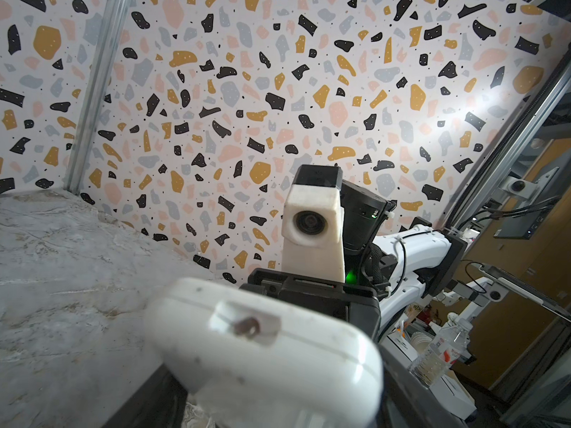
Operator: Please report how much more distance separates the camera from pixel x=114, y=82 than from pixel x=384, y=283. In mm, please. Format: JSON
Robot: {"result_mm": 364}
Operator: What distance is pixel x=40, y=41 from the camera at, in mm? Format: JSON
Robot: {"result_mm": 504}
Operator: Of the two, pixel x=339, y=79 and pixel x=96, y=308, which one is farther back? Format: JSON
Robot: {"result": "pixel x=339, y=79"}
Operator: Please tell me the depth of pixel x=488, y=209 as seen from the camera. In mm, please. Format: JSON
Robot: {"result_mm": 664}
Operator: Calculate the distance from pixel x=96, y=308 to pixel x=339, y=79. In mm, please. Format: JSON
Robot: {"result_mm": 736}
Operator: What's the z-distance of pixel x=425, y=108 from the camera, in mm? Format: JSON
Robot: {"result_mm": 678}
